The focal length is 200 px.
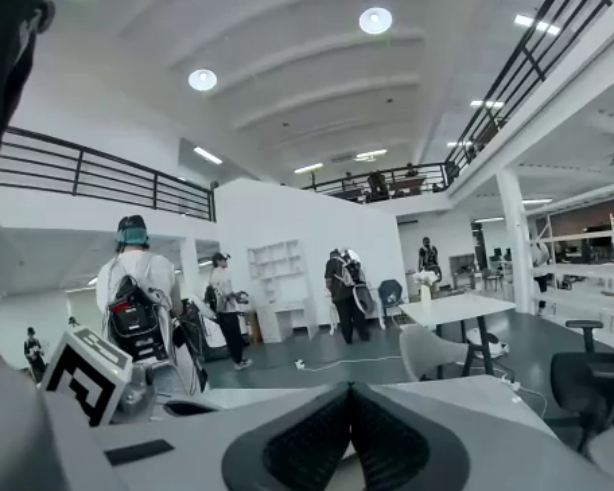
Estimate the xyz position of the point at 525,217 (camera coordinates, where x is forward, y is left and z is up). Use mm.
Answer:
(2080, -3327, 634)

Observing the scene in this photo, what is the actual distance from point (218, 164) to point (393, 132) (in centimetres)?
640.2

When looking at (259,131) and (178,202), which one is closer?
(178,202)

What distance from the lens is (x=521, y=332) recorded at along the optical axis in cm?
154.5

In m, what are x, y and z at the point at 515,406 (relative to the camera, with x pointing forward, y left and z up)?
(0.228, -0.498, -0.383)

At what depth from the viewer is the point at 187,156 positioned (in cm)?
608.8

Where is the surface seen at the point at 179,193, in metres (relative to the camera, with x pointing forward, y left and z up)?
(4.599, 2.990, 1.287)

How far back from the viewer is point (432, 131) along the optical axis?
5.48 m

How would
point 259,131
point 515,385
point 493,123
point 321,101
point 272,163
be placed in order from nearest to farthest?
point 515,385, point 493,123, point 321,101, point 259,131, point 272,163

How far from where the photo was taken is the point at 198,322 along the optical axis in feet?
10.59

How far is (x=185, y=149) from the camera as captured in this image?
19.463 feet

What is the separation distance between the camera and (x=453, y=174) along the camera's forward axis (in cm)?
492.1

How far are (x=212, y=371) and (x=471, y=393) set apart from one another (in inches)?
140.07

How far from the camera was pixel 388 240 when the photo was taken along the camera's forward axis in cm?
370.3

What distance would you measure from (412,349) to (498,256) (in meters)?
7.15

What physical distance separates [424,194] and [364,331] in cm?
433.8

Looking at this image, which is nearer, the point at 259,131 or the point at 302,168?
the point at 259,131

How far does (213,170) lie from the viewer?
23.232 ft

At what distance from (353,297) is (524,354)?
7.719 feet

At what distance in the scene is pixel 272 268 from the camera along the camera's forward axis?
4.32 metres

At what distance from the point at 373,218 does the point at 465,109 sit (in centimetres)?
532.7

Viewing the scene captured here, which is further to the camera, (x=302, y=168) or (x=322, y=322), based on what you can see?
(x=302, y=168)

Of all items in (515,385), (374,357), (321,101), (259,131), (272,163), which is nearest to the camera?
(515,385)
